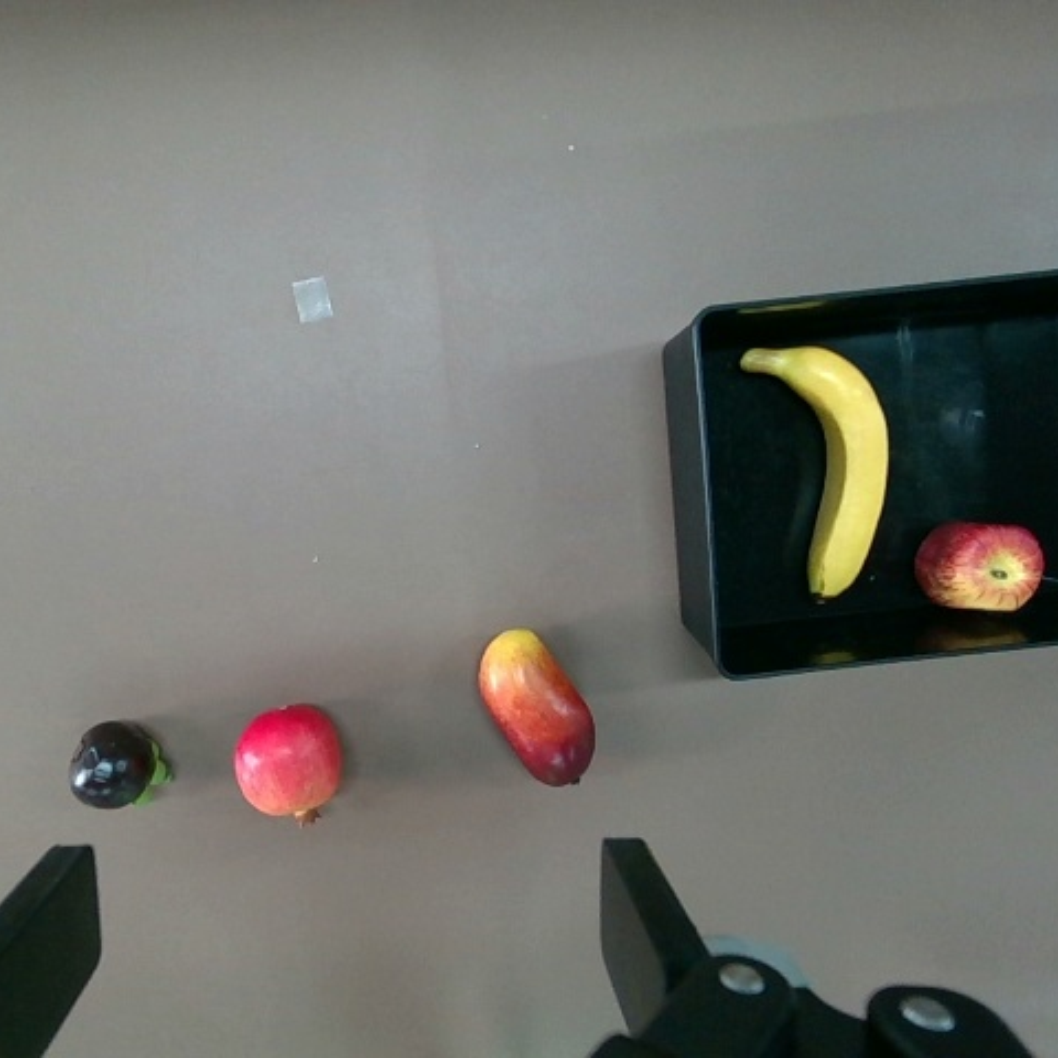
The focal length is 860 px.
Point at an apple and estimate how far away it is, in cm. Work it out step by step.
Position in the image: (979, 565)
Endpoints: (975, 611), (981, 524)
Apparent size = sqrt((981 - 975)^2 + (611 - 524)^2) = 87 px
Actual size ≈ 6.2 cm
Depth = focal length * actual size / apparent size = 860 * 6.2 / 87 = 61.3 cm
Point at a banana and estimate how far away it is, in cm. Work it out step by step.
Position in the image: (843, 452)
Endpoints: (800, 347), (865, 560)
Apparent size = sqrt((865 - 800)^2 + (560 - 347)^2) = 223 px
Actual size ≈ 16.0 cm
Depth = focal length * actual size / apparent size = 860 * 16.0 / 223 = 61.7 cm
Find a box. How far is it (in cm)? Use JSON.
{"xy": [688, 508], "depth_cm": 59.9}
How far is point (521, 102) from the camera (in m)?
0.609
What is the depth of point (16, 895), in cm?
13.1
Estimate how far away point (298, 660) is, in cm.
65.5
